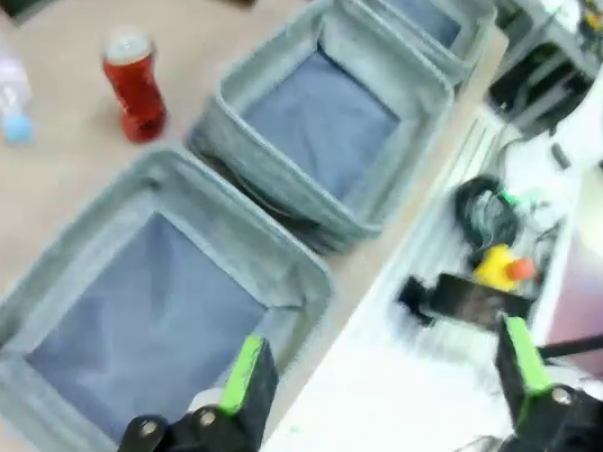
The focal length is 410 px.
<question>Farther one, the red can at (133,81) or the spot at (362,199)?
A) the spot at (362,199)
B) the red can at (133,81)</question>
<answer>A</answer>
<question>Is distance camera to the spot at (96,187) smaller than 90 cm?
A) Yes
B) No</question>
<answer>A</answer>
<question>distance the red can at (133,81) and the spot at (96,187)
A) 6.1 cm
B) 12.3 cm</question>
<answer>B</answer>
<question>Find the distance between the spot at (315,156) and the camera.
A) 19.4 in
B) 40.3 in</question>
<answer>A</answer>
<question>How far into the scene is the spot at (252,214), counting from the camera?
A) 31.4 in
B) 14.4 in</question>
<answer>B</answer>
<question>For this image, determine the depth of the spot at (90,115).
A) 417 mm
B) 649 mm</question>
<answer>A</answer>
